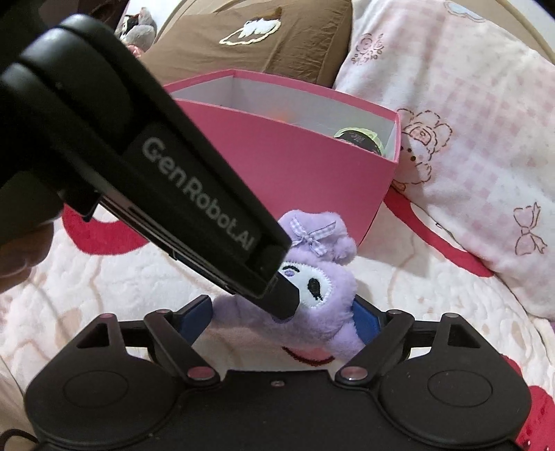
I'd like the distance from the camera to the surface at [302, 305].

5 inches or so.

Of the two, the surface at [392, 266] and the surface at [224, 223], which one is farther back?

The surface at [392, 266], it's more distant.

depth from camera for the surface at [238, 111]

I'd say 8 inches.

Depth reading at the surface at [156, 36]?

Estimated at 34 inches.

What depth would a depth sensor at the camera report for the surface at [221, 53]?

The surface at [221, 53] sits about 17 inches away.

